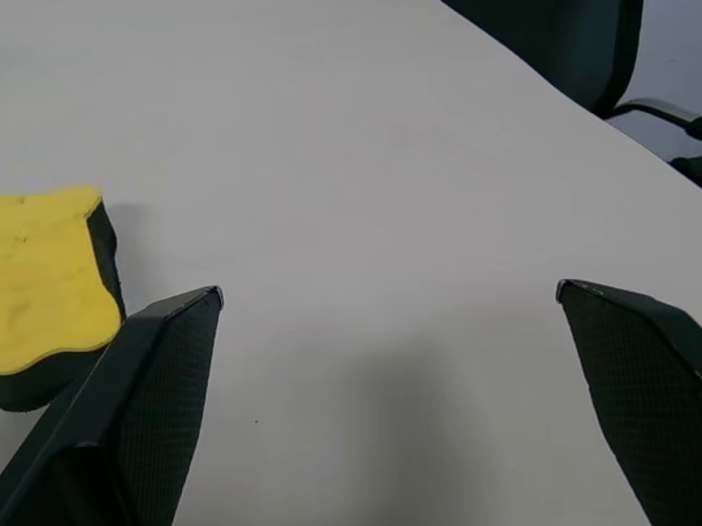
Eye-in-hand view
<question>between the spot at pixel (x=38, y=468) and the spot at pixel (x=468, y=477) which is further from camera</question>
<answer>The spot at pixel (x=468, y=477).</answer>
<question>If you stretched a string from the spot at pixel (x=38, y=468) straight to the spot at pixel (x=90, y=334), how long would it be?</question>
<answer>3.0 in.</answer>
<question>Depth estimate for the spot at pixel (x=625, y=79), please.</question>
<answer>33.3 in.</answer>
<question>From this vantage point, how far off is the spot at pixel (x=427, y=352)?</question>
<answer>5.8 in.</answer>
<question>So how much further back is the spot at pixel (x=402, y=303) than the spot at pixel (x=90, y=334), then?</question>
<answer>1.5 in.</answer>
